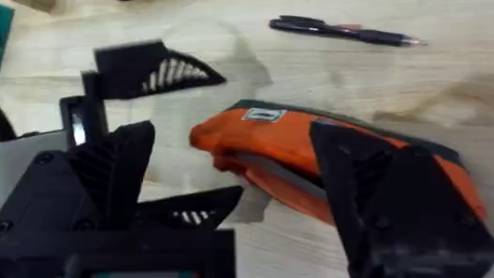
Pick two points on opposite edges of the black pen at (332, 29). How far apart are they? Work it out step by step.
Actual span ≈ 14.3 cm
Edges: (271, 20), (426, 43)
Span in pixels = sqrt((426 - 271)^2 + (43 - 20)^2) = 157 px
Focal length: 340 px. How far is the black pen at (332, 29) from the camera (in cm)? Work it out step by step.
Depth = focal length * actual span / span in pixels = 340 * 14.3 / 157 = 31.0 cm
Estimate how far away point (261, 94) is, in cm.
36.2
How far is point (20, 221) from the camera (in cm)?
11.2
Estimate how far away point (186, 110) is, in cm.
41.2
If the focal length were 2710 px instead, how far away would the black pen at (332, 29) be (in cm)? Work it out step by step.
Depth = focal length * actual span / span in pixels = 2710 * 14.3 / 157 = 246.8 cm
